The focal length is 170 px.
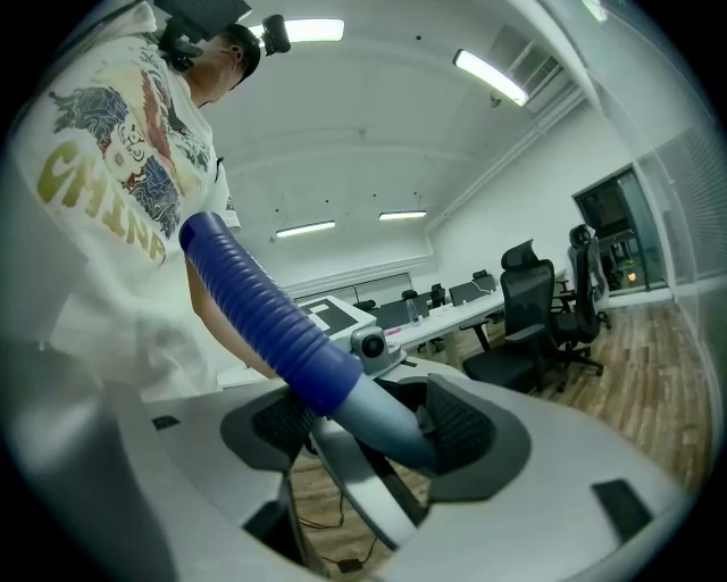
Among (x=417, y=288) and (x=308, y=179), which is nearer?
(x=308, y=179)

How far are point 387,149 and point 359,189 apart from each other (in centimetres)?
109.5

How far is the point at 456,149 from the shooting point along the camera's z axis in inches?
102.98

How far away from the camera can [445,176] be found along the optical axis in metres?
3.441

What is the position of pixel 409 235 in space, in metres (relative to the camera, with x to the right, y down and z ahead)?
(1.290, -1.720, 5.098)

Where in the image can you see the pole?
[381, 422]

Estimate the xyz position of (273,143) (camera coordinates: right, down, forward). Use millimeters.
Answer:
(-1369, -2135, 1834)

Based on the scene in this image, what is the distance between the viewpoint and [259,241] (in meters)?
4.102

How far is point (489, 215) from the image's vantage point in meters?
3.163

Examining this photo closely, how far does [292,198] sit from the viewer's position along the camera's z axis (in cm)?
312.1

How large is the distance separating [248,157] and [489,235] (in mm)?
4830

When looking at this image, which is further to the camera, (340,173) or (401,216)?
(401,216)

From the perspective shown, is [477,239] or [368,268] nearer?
[477,239]

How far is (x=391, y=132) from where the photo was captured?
2.154 metres

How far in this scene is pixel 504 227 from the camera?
2905 millimetres

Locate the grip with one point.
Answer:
[267,313]

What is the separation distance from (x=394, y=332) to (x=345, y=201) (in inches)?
133.38

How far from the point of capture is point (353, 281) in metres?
4.819

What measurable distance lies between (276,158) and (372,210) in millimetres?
2790
